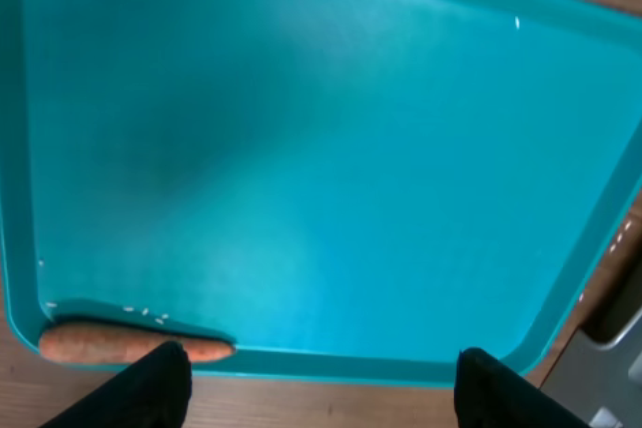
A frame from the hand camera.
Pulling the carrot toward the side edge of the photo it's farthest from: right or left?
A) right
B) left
A
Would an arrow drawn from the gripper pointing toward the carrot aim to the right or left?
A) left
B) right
A
